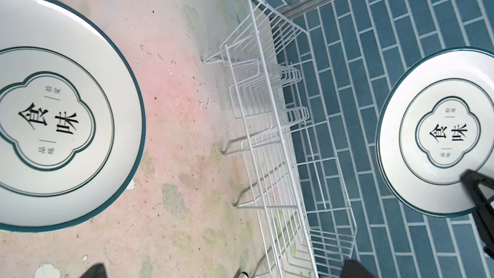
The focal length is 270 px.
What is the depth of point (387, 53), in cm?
69.4
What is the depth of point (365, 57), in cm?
72.1
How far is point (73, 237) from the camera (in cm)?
22.6
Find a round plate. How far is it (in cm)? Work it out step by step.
Position in the image: (454, 124)
Edge pixels: (408, 71), (486, 175)
Apparent size = √((486 − 408)² + (175 − 71)²) = 130 px
Real size ≈ 14.2 cm
Depth = focal length × real size / apparent size = 270 × 14.2 / 130 = 29.5 cm
